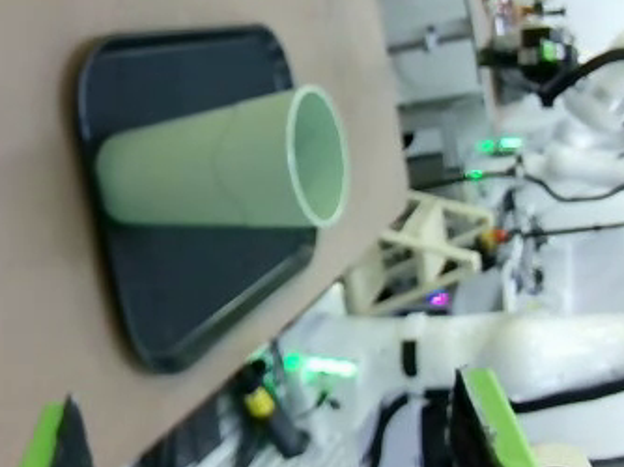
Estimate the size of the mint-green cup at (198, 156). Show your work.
Actual size ≈ 17.1 cm
Edges: (98, 156), (346, 156)
Size in the image = 346 - 98 = 248 px
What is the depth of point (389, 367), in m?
0.959
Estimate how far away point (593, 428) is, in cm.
298.9
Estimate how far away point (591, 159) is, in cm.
206.8
